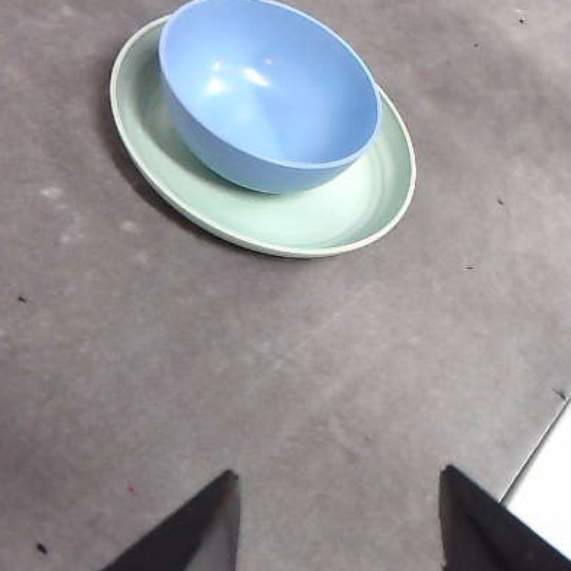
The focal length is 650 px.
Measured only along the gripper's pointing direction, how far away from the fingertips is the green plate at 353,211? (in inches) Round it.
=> 13 in
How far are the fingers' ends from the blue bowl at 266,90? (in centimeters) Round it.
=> 38 cm
